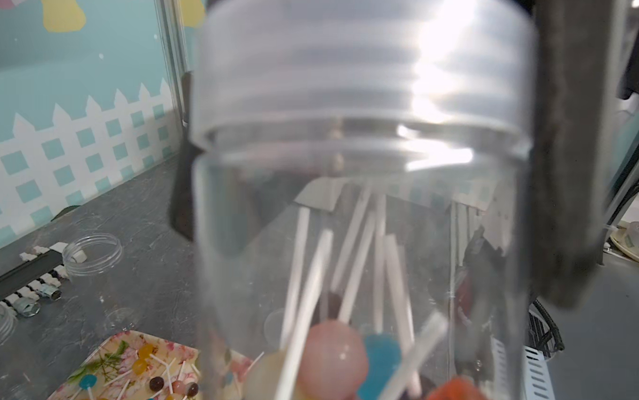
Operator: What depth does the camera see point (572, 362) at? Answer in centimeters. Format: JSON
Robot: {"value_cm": 40.5}
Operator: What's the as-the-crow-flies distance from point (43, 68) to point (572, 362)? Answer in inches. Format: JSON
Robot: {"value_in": 37.0}
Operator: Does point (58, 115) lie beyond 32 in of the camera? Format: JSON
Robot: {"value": false}
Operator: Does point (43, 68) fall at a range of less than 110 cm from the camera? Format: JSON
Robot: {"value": true}
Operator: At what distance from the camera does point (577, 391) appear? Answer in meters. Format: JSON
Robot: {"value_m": 0.371}
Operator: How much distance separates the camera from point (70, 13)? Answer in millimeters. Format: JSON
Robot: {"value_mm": 625}
